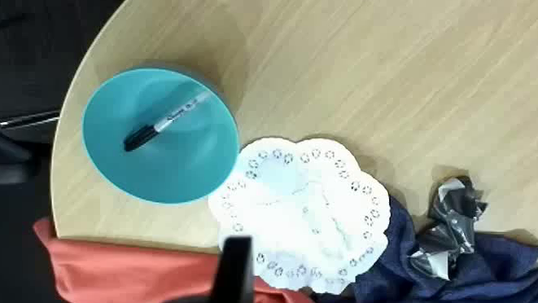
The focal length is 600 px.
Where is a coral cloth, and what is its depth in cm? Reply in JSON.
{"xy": [116, 279], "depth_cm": 82.1}
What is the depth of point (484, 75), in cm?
67.4
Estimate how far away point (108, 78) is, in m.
0.668
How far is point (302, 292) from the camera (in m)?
0.846
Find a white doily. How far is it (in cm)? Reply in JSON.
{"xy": [297, 199], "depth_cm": 77.6}
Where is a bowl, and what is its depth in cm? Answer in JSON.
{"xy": [177, 167], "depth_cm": 71.9}
